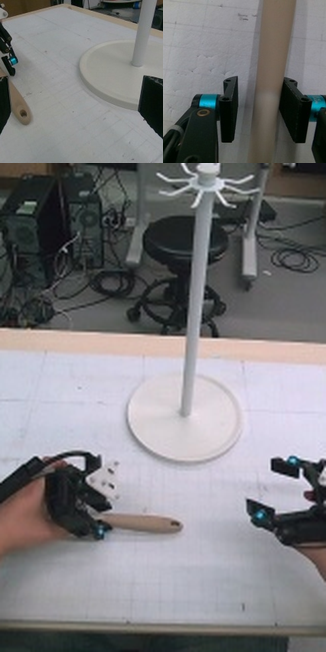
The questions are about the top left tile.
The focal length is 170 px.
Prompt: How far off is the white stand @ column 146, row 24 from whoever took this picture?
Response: I'd say 26.8 cm.

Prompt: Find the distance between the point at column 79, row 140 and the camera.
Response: Estimated at 20.7 cm.

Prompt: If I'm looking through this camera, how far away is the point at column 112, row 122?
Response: It's about 22.9 cm away.

